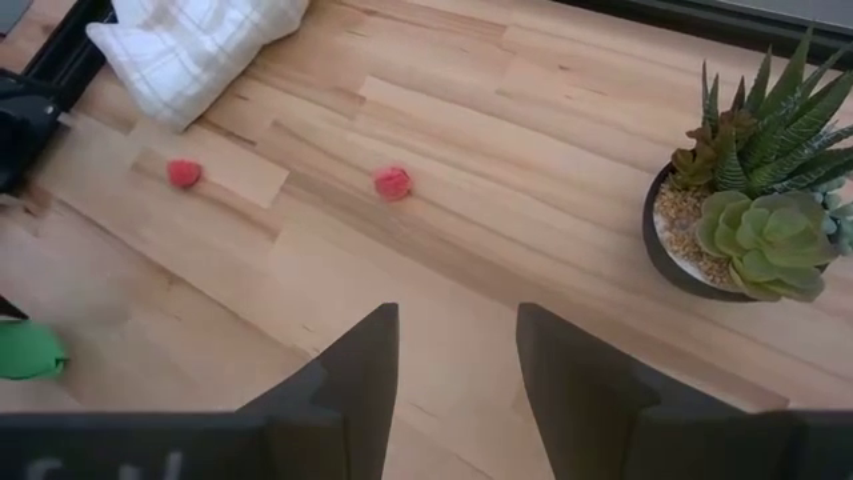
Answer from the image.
remaining TCP advance to the small spiky potted plant?
A) 5.6 centimeters B) 13.1 centimeters C) 8.5 centimeters D) 20.1 centimeters
Answer: B) 13.1 centimeters
In the photo, does the small spiky potted plant appear to the left of the hand?
A) No B) Yes
Answer: A) No
